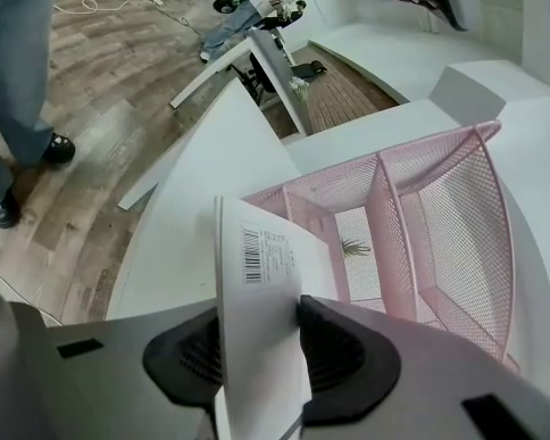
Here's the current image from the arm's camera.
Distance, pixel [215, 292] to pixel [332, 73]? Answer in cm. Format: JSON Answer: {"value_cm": 271.7}
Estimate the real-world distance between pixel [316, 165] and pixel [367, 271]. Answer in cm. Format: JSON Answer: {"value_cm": 53.5}
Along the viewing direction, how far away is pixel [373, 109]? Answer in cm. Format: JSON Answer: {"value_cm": 106.4}
